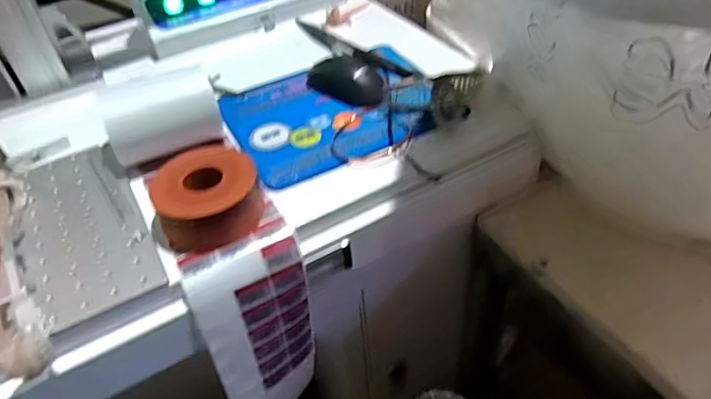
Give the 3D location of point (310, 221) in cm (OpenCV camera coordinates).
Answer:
(-4.4, 2.1, 51.2)

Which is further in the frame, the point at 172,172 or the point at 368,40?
the point at 368,40

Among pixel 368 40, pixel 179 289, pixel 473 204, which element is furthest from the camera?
pixel 368 40

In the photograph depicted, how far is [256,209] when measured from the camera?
20.18 inches

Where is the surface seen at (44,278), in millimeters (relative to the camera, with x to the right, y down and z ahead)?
(-276, 70, 466)

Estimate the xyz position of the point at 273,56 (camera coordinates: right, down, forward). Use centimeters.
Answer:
(-11.6, -20.2, 74.4)

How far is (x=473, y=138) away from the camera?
0.62m

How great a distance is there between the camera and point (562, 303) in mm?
579

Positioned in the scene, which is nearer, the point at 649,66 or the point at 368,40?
the point at 649,66

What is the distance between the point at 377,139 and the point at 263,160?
0.420ft

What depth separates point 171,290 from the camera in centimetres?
46.3

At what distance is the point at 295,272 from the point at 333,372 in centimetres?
43.1

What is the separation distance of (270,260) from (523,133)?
33.1 cm

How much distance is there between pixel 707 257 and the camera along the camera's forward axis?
59.6 cm

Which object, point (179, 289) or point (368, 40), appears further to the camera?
point (368, 40)

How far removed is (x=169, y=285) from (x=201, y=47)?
1.471 feet

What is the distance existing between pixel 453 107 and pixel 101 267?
0.39 meters

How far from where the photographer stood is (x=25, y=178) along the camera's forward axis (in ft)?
1.90

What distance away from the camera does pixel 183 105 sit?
0.57 metres

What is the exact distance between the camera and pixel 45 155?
614 mm

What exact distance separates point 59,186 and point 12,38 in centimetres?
24.2

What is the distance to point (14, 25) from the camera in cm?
65.2

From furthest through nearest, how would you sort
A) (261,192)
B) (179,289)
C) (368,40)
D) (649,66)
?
(368,40), (261,192), (179,289), (649,66)
